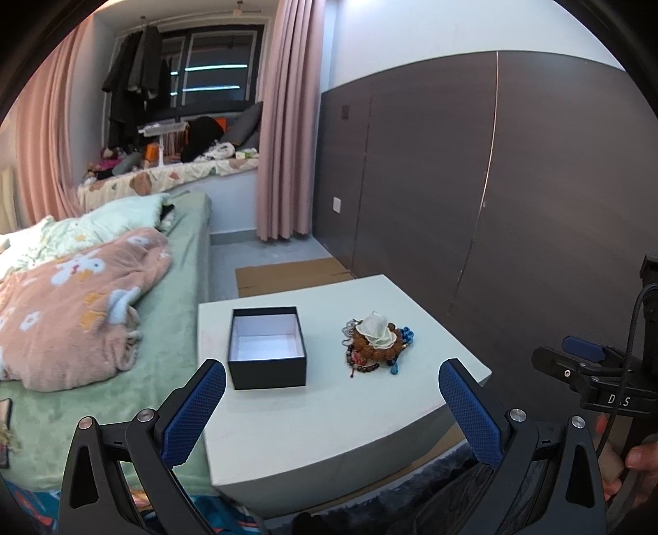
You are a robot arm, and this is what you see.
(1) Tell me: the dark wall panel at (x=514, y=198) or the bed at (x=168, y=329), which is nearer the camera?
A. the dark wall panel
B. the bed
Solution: B
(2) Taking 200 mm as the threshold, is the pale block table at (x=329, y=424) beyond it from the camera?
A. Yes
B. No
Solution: A
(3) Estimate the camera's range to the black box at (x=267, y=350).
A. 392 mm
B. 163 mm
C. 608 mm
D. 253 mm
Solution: A
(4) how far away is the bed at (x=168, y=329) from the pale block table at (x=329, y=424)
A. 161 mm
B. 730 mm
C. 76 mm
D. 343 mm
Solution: D
